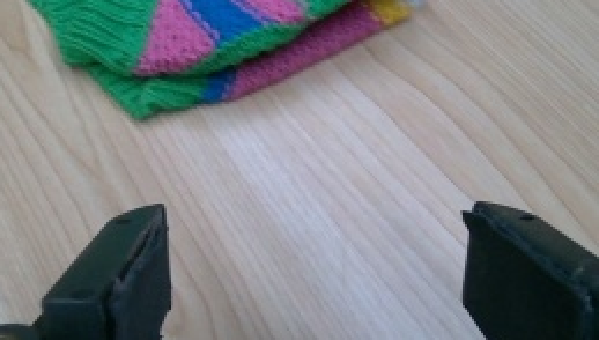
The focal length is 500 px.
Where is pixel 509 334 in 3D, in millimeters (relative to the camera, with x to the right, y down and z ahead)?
(35, 28, 84)

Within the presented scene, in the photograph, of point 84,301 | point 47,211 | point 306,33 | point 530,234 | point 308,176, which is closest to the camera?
point 84,301

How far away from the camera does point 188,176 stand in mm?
155

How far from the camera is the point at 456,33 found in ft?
0.675

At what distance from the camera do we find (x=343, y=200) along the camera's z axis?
16.1 cm

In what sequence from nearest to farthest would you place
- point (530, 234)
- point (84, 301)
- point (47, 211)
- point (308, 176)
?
point (84, 301), point (530, 234), point (47, 211), point (308, 176)

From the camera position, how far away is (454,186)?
171 mm

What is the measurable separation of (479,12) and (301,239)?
12.9 centimetres

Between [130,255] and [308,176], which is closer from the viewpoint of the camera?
[130,255]

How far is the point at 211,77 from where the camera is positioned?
0.169 metres

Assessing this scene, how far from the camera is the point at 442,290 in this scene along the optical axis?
6.03 inches

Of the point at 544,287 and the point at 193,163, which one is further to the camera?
the point at 193,163

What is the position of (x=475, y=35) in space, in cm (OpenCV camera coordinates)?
(7.0, -5.3, 20.7)

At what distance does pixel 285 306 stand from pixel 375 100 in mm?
81

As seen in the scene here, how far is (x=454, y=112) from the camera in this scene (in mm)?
186

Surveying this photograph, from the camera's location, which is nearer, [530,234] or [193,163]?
[530,234]

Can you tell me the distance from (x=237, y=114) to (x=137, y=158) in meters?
0.036

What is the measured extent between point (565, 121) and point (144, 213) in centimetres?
16.7

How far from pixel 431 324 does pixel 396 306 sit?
1.1cm

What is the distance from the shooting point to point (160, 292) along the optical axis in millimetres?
88

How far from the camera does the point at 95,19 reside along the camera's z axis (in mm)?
167

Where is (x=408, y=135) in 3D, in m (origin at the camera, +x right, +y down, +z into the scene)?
(0.037, -0.012, 0.177)
